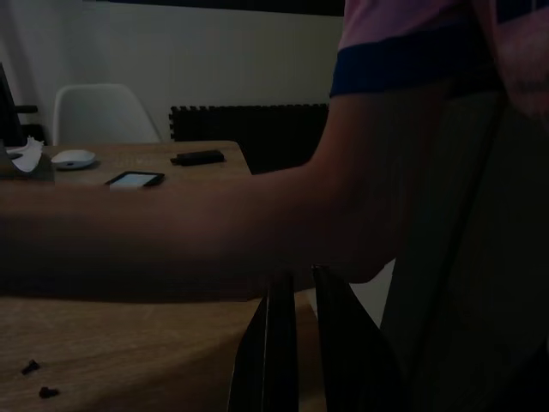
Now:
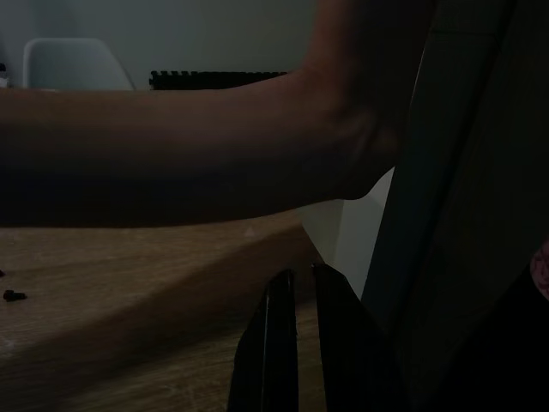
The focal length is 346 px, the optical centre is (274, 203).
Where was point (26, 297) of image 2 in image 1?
[58, 393]
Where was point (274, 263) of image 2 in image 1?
hidden
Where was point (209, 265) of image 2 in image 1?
[224, 355]
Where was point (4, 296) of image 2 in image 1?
[40, 393]
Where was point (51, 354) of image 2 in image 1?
out of view
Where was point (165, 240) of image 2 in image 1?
[184, 325]
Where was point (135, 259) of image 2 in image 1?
[156, 348]
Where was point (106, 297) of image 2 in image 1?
[130, 393]
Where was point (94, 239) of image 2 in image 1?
[119, 324]
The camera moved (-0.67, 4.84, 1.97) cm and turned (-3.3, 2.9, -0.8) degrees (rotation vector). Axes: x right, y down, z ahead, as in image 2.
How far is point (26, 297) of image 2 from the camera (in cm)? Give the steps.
Match in image 1: (58, 393)
Lens distortion: small
With the camera's turn undone = (58, 393) rotated by (3.3, -2.9, 0.8) degrees = (37, 370)
Shift in y = 370 − 297 = 73 px
Pixels from centre = 370 − 203 = 167 px
Depth = (focal length × move down − pixels from centre × move ahead) ÷ shift = (346 × 4.84 − 167 × 1.97) ÷ 73 = (1674.64 − 328.99) ÷ 73 = 1345.65 ÷ 73 = 18.4 cm
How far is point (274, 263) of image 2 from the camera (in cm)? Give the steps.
Match in image 1: hidden, so can't triangulate
Estimated depth ≈ 21.8 cm
